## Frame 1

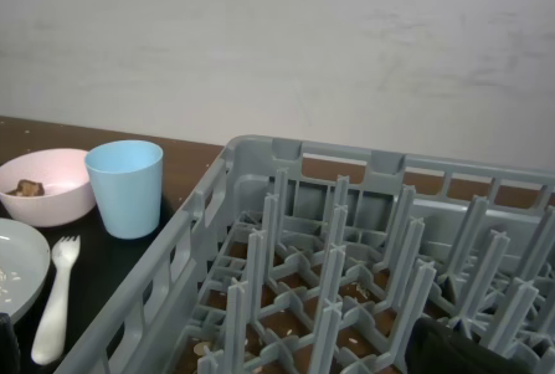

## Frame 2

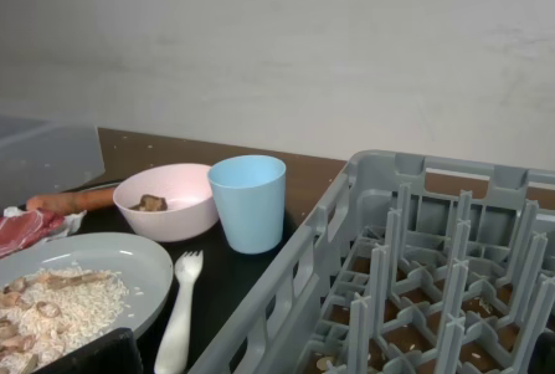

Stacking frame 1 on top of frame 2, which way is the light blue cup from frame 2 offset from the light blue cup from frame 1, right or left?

right

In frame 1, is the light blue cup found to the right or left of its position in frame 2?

left

